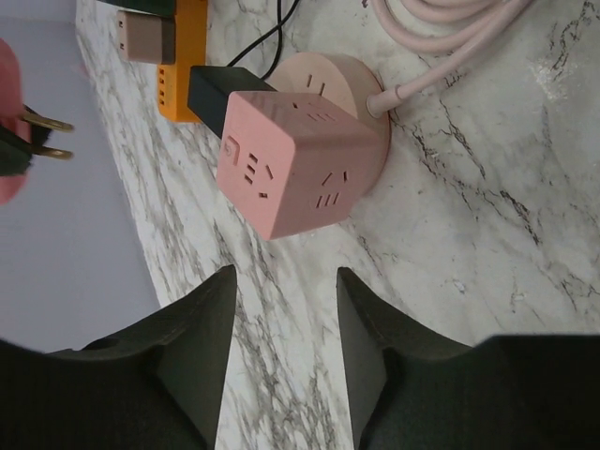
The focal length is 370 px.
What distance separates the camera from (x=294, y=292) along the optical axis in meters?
0.334

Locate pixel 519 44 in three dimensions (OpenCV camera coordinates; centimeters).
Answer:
(9.6, -8.2, 16.2)

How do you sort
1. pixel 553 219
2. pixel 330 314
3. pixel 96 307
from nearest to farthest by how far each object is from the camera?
1. pixel 553 219
2. pixel 330 314
3. pixel 96 307

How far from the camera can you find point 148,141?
54.6 cm

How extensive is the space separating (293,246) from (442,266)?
5.49 inches

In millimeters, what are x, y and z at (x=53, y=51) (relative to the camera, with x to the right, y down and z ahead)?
(-507, -363, 739)

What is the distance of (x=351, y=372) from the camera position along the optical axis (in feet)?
0.361

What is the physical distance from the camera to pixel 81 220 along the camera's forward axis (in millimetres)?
662

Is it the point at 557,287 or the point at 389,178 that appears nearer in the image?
the point at 557,287

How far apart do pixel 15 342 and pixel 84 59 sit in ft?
1.813

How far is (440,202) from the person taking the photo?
0.207 meters

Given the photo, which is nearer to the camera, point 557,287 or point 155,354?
point 155,354

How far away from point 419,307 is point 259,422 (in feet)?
1.028

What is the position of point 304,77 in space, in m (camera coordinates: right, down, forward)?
(0.001, -0.095, 0.228)

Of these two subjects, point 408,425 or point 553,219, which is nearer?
point 408,425

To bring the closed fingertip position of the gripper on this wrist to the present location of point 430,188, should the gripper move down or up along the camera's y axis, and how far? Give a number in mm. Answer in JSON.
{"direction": "up", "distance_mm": 42}

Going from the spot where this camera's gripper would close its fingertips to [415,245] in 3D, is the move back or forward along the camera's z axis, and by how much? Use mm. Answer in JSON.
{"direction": "forward", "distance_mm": 76}

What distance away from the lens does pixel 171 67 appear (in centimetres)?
36.7

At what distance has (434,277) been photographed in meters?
0.219

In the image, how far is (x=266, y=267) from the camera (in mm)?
362

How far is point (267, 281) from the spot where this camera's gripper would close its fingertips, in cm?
22.1

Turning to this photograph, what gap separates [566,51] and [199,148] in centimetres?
35.8

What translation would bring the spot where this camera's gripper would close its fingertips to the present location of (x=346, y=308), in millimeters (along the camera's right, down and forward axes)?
(20, 6, -33)

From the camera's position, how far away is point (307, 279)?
316 mm

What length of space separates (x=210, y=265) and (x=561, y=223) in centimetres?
38.4

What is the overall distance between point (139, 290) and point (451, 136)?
0.637 m

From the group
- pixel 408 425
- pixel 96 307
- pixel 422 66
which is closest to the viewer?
pixel 408 425
